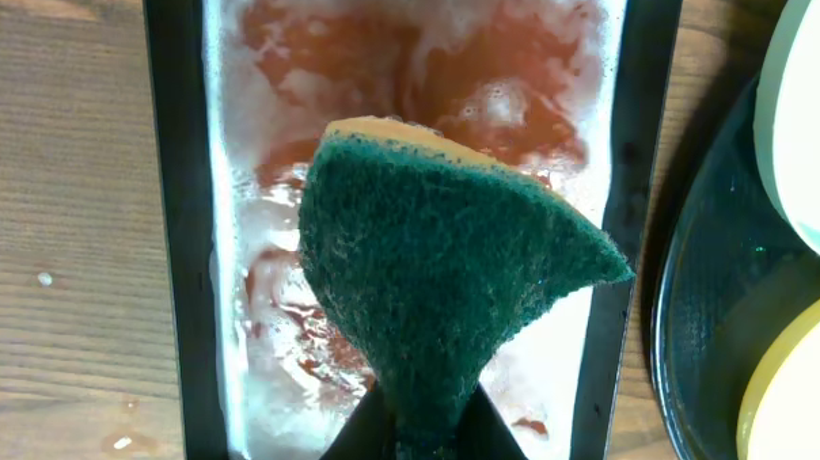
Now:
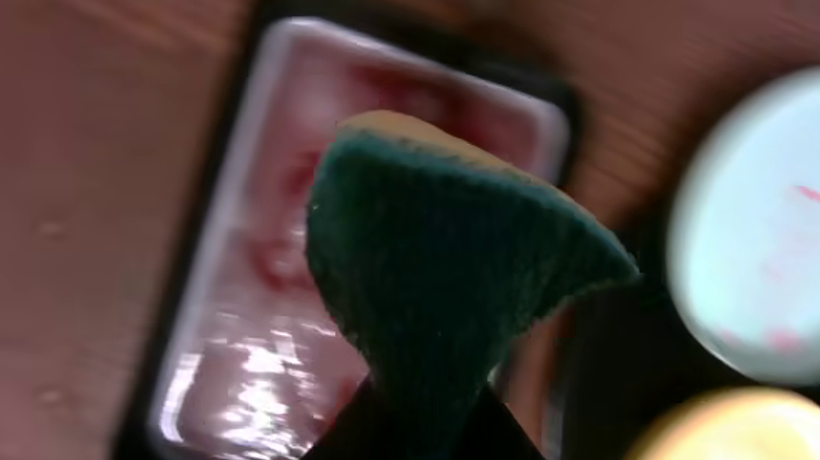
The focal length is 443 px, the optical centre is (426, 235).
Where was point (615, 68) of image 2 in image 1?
out of view
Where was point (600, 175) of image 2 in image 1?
[681, 39]
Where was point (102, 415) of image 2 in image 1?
[175, 447]
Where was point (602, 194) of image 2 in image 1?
[686, 65]
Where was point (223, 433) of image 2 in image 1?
[299, 443]
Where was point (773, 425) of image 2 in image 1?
out of view
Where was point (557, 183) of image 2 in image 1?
[624, 67]
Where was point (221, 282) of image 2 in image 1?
[244, 294]
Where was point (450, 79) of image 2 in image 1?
out of view
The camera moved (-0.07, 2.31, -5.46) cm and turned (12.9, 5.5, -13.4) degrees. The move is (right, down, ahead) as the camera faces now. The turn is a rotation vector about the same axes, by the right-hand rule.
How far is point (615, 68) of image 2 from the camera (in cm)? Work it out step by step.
Same point in image 1: out of view, so can't triangulate
Estimated depth ~ 27.9 cm
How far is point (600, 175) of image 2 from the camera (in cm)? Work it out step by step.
Same point in image 1: (681, 39)
Lens distortion: small
Without the rotation = (681, 39) rotated by (-12.9, -5.5, 13.4) degrees = (639, 207)
Disparity in x = 639 - 600 = 39 px
Pixels from centre = 639 - 426 = 213 px
Depth = (focal length * move right - pixels from centre * move ahead) / disparity = (443 * (-0.07) - 213 * (-5.46)) / 39 = (-31.01 - (-1162.98)) / 39 = 1131.97 / 39 = 29.0 cm
